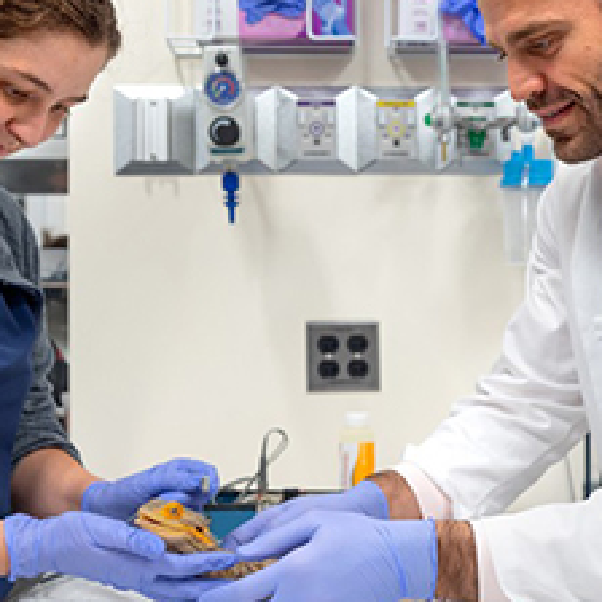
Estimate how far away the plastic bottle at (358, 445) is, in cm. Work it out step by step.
Endpoints: (356, 411), (358, 484)
True span ≈ 14.8 cm
Apparent span = √((358 − 356)² + (484 − 411)²) = 73 px
Focal length ≈ 1070 px
Distance = focal length × true span ÷ apparent span = 1070 × 14.8 ÷ 73 = 216.9 cm
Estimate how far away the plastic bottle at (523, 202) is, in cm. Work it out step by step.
Endpoints: (536, 146), (504, 248)
True span ≈ 22.5 cm
Apparent span = √((536 − 504)² + (248 − 146)²) = 107 px
Distance = focal length × true span ÷ apparent span = 1070 × 22.5 ÷ 107 = 225.0 cm
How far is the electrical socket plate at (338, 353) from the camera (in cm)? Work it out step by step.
Endpoints: (305, 357), (380, 357)
True span ≈ 15.7 cm
Apparent span = 380 − 305 = 75 px
Distance = focal length × true span ÷ apparent span = 1070 × 15.7 ÷ 75 = 224.0 cm
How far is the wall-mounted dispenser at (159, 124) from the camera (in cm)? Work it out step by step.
Endpoints: (153, 84), (153, 175)
True span ≈ 18.9 cm
Apparent span = 175 − 84 = 91 px
Distance = focal length × true span ÷ apparent span = 1070 × 18.9 ÷ 91 = 222.2 cm
